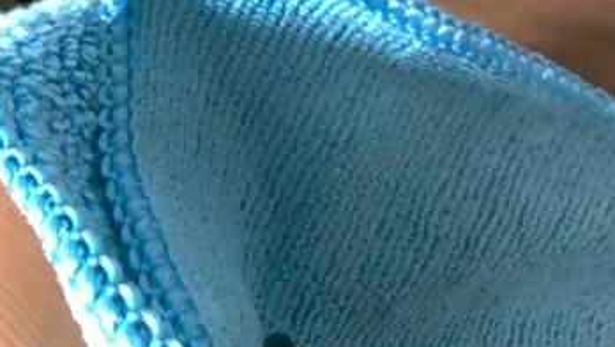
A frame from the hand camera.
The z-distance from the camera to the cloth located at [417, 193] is thirteen centimetres.
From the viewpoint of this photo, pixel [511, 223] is fourteen centimetres away.
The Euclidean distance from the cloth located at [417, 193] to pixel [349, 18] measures four centimetres.
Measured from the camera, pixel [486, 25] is nineteen centimetres away.
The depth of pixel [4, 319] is twenty-six centimetres.
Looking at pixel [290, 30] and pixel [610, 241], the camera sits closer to pixel [290, 30].
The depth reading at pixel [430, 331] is thirteen centimetres.
